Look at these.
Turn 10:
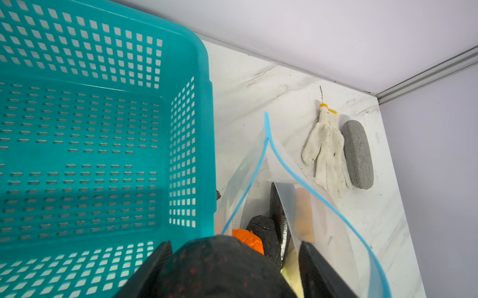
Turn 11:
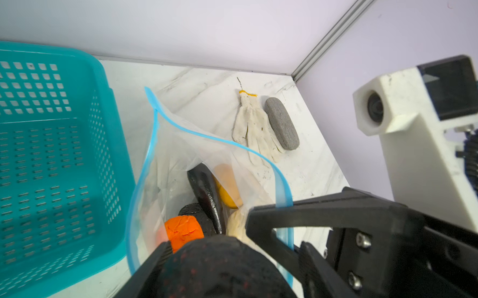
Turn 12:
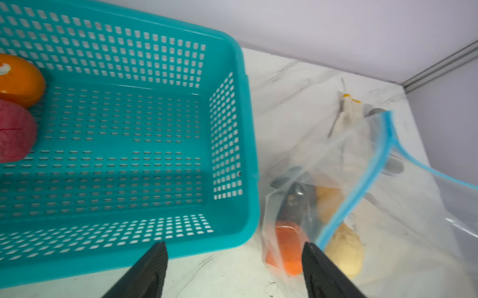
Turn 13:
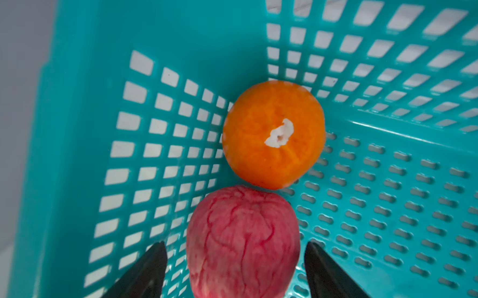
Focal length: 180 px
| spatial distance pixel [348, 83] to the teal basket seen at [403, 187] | 8 cm |
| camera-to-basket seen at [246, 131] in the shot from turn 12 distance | 23 cm |
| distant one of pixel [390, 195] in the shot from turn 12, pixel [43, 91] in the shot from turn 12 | Pixel [390, 195] in the shot from turn 12 |
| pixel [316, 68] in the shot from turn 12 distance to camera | 48 cm |
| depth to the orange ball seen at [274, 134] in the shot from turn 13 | 10 cm |
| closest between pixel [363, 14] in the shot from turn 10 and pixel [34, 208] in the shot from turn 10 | Pixel [34, 208] in the shot from turn 10 |
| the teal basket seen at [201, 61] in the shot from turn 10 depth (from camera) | 22 cm |
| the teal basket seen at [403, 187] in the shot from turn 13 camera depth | 12 cm |
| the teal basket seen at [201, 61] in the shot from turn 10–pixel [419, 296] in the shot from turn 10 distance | 72 cm |
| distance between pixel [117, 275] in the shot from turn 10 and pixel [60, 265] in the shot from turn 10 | 7 cm |
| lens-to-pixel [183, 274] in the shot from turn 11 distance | 6 cm |
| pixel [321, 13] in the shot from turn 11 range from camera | 55 cm |
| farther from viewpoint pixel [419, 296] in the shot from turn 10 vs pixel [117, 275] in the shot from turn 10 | Pixel [419, 296] in the shot from turn 10 |
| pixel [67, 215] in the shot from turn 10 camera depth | 21 cm |
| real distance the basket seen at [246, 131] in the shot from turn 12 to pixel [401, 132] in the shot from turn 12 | 55 cm |
